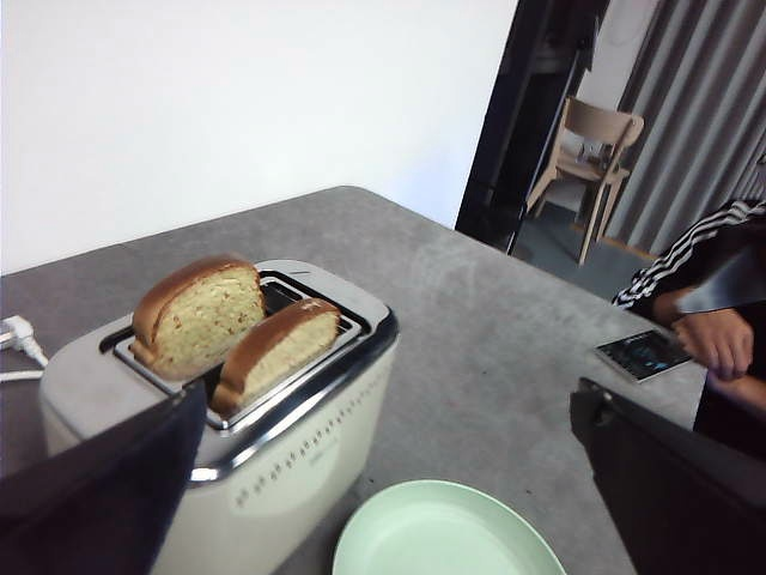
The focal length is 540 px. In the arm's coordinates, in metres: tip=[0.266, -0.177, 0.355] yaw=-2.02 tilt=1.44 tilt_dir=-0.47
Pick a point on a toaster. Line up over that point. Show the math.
Toaster: at (275, 464)
Spot straight below the gripper: below the picture
Offset right in the picture ≈ -0.044 m
Offset up in the picture ≈ 0.147 m
Picture right, in the arm's axes = (cos(yaw), sin(yaw)) = (cos(-2.02), sin(-2.02)) = (-0.434, -0.901)
Picture up, in the arm's axes = (-sin(yaw), cos(yaw)) = (0.901, -0.434)
Move = offset right × picture right + offset up × picture up = -0.044 × (-0.434, -0.901) + 0.147 × (0.901, -0.434) = (0.152, -0.024) m
Target = tip + move = (0.266, -0.177) + (0.152, -0.024) = (0.418, -0.201) m
Length of the move = √(0.152² + (-0.024)²) = 0.154 m
Already lined up (within 0.02 m)? 0.154 ≥ 0.02, so no
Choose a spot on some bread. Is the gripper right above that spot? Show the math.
Bread: at (204, 308)
Spot straight below the gripper: below the picture
Offset right in the picture ≈ -0.113 m
Offset up in the picture ≈ 0.228 m
Picture right, in the arm's axes = (cos(yaw), sin(yaw)) = (cos(-2.02), sin(-2.02)) = (-0.434, -0.901)
Picture up, in the arm's axes = (-sin(yaw), cos(yaw)) = (0.901, -0.434)
Move = offset right × picture right + offset up × picture up = -0.113 × (-0.434, -0.901) + 0.228 × (0.901, -0.434) = (0.254, 0.003) m
Target = tip + move = (0.266, -0.177) + (0.254, 0.003) = (0.520, -0.174) m
Length of the move = √(0.254² + 0.003²) = 0.254 m
Lined up (within 0.02 m)? 0.254 ≥ 0.02, so no
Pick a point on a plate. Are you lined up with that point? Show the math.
Plate: at (419, 527)
Spot straight below the gripper: below the picture
Offset right in the picture ≈ 0.080 m
Offset up in the picture ≈ 0.227 m
Picture right, in the arm's axes = (cos(yaw), sin(yaw)) = (cos(-2.02), sin(-2.02)) = (-0.434, -0.901)
Picture up, in the arm's axes = (-sin(yaw), cos(yaw)) = (0.901, -0.434)
Move = offset right × picture right + offset up × picture up = 0.080 × (-0.434, -0.901) + 0.227 × (0.901, -0.434) = (0.170, -0.171) m
Target = tip + move = (0.266, -0.177) + (0.170, -0.171) = (0.436, -0.348) m
Length of the move = √(0.170² + (-0.171)²) = 0.241 m
Lined up (within 0.02 m)? 0.241 ≥ 0.02, so no
